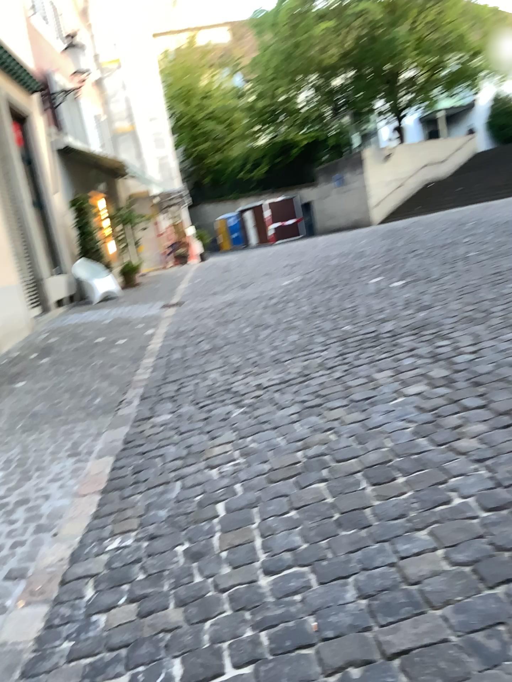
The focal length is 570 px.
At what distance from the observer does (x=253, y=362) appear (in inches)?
179

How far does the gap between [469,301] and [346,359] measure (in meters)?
1.38

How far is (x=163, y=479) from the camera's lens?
2885mm

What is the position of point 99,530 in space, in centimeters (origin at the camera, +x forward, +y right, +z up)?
(255, -70, -88)

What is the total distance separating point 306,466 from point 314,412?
0.61 meters

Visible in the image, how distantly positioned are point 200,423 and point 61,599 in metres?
1.50

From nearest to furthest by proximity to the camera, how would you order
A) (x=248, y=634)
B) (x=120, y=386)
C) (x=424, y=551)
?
(x=248, y=634) < (x=424, y=551) < (x=120, y=386)

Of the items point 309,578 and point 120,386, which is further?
point 120,386

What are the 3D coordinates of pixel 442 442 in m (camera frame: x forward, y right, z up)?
(2.59, 0.85, -0.49)

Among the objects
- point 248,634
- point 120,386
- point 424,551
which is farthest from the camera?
point 120,386

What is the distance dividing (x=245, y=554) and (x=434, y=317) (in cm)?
298

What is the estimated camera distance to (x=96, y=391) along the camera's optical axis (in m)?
4.63

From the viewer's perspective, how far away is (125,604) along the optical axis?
6.58 feet

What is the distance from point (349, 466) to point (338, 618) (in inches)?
36.0

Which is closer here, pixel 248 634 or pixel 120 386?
pixel 248 634

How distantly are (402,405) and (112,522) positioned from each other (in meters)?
1.59

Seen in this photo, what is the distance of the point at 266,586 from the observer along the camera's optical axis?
1.92 metres

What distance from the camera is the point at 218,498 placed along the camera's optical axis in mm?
2568

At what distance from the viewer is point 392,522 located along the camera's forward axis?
2.10 metres

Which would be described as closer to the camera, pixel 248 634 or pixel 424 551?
pixel 248 634

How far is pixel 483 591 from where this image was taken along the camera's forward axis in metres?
1.68

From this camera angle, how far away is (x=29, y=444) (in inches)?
146

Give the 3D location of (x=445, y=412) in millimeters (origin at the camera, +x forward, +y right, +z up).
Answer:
(2854, 956, -399)
